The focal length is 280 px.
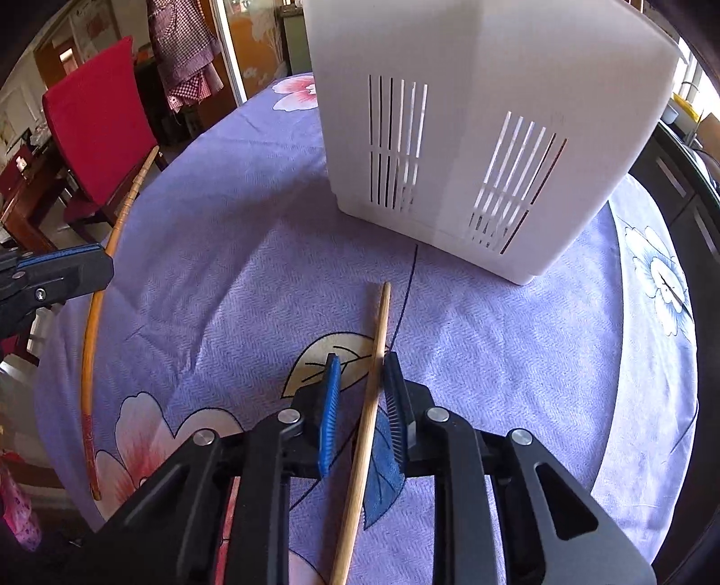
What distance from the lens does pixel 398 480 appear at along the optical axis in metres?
0.104

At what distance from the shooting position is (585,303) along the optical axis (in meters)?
0.138

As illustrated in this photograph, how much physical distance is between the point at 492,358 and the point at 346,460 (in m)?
0.087

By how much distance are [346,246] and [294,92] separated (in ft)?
0.907

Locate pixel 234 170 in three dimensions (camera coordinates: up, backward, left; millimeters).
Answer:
(109, -205, 106)

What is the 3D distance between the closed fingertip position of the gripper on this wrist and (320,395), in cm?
4.1

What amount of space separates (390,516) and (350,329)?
0.095 meters

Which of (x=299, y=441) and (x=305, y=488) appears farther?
(x=305, y=488)

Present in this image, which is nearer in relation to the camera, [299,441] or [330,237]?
[299,441]

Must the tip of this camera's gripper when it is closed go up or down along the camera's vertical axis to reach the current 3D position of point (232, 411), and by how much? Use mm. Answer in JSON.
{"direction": "down", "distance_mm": 21}

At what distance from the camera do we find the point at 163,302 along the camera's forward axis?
14.9 cm

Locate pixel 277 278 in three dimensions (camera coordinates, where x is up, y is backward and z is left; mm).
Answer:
(10, -153, 45)

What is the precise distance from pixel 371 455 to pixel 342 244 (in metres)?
0.115

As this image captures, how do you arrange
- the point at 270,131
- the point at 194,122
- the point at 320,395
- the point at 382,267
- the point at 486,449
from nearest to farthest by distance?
the point at 486,449 < the point at 320,395 < the point at 382,267 < the point at 270,131 < the point at 194,122

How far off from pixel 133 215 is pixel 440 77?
0.895ft

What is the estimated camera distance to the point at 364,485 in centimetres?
10.0

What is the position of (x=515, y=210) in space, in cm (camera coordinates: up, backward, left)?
(3.8, -10.3, -6.9)

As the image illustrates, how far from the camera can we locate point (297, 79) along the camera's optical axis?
308mm

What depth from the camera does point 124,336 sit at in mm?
138

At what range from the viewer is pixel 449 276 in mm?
149

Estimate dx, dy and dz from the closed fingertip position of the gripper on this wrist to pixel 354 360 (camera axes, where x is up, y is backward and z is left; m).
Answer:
(0.006, -0.002, 0.002)

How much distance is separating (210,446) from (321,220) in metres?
0.142

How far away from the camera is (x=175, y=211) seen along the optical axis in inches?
7.37

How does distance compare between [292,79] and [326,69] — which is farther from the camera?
[292,79]

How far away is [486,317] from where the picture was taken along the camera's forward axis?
13.8cm

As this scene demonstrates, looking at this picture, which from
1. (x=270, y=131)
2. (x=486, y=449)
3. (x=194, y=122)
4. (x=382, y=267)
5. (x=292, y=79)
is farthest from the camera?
(x=194, y=122)

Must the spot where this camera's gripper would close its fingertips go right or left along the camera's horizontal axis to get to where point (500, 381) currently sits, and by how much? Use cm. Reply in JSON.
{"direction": "right", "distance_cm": 7.1}
